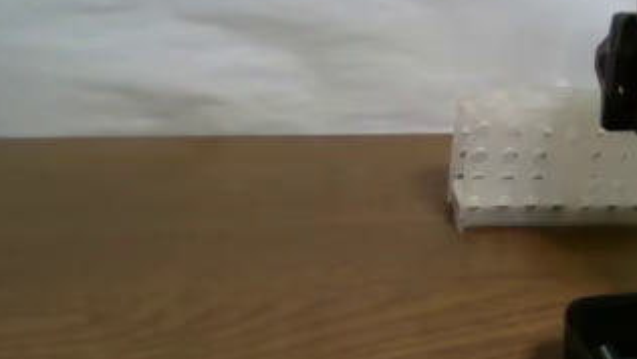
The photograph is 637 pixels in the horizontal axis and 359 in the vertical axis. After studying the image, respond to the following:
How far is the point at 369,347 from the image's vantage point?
37.0 cm

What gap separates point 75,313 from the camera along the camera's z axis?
1.330 feet

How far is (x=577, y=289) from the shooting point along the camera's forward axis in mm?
415

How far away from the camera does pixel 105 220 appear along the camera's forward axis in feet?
1.653

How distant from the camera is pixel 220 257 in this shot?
457mm

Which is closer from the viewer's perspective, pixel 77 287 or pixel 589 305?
pixel 589 305

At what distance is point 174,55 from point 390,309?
323 millimetres

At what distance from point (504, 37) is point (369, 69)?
131 millimetres

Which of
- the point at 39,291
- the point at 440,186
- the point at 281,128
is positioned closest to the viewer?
the point at 39,291

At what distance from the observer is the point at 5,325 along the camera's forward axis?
1.304ft

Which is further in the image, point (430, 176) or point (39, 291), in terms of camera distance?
point (430, 176)

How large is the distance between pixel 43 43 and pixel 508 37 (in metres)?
0.404

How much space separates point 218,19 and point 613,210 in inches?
14.45

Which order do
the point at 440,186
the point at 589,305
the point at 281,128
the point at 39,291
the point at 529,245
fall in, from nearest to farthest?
the point at 589,305, the point at 39,291, the point at 529,245, the point at 440,186, the point at 281,128

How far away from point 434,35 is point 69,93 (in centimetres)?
32.5

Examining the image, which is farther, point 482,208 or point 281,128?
point 281,128

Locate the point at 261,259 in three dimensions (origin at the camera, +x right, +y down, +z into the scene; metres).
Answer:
(-0.037, 0.055, 0.453)

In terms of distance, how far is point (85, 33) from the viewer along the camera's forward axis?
1.948 ft

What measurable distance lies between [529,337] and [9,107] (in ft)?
1.591

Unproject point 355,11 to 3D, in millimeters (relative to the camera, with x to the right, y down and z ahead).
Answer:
(36, -148, 596)

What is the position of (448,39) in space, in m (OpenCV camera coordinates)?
(0.123, -0.130, 0.609)

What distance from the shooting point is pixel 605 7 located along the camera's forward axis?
1.962 feet

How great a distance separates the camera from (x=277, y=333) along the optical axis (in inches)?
15.11
